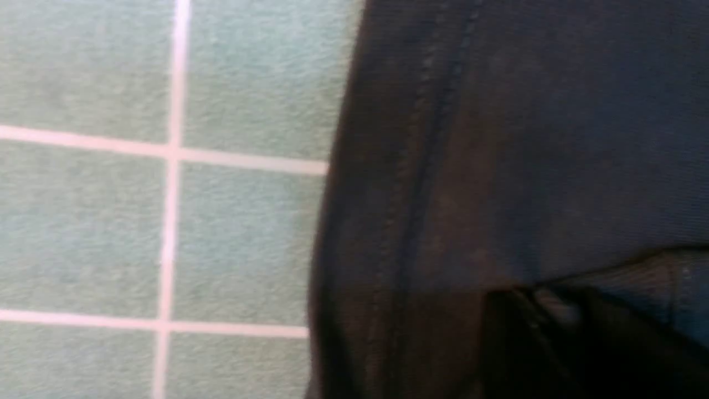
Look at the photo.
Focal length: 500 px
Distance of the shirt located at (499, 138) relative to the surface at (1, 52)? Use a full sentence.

As the crow flies, the surface at (1, 52) to the shirt located at (499, 138) is 10 cm.

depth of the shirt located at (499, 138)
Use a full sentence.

In this image, the depth of the shirt located at (499, 138) is roughly 11 cm.

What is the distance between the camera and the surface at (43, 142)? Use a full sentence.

The estimated depth of the surface at (43, 142) from the camera is 10 cm.

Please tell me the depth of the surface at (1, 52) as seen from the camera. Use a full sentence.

Along the camera's viewing axis, the surface at (1, 52) is 9 cm out.

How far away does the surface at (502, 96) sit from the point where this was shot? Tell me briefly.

The surface at (502, 96) sits 10 cm from the camera.

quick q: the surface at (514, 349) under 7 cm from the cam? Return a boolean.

False

